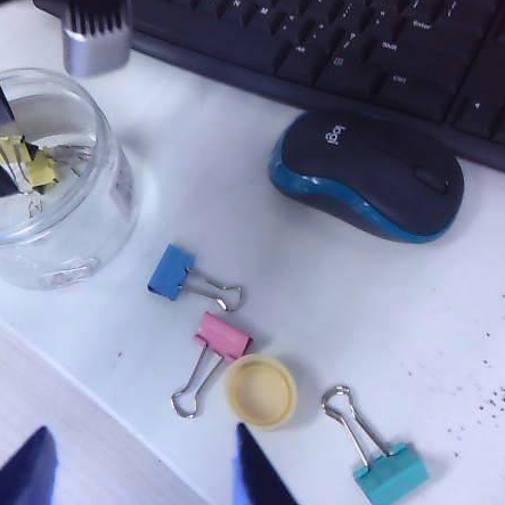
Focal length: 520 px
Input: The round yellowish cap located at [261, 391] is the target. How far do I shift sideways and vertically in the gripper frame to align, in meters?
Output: It's 0.037 meters right and 0.108 meters down.
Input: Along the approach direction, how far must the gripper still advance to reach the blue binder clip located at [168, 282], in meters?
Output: Close to 0.153 meters.
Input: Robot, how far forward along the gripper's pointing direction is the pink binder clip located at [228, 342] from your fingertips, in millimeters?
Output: 123 millimeters or so.
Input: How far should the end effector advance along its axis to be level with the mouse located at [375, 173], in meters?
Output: Roughly 0.167 meters ahead of the tips.
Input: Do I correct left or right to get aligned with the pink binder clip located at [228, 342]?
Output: The answer is right.
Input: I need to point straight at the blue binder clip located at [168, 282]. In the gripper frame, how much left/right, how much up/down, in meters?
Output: The gripper should go 0.009 meters left and 0.082 meters down.
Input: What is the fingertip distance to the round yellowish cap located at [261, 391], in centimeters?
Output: Distance is 15.5 centimeters.
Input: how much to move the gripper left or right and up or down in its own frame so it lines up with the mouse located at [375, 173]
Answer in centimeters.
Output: To center the mouse located at [375, 173] on the tool axis, the gripper moves 9.2 centimeters right and 2.6 centimeters down.
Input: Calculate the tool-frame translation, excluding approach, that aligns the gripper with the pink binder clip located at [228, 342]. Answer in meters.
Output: The sideways and vertical offset from the gripper's axis to the pink binder clip located at [228, 342] is 0.022 meters right and 0.095 meters down.
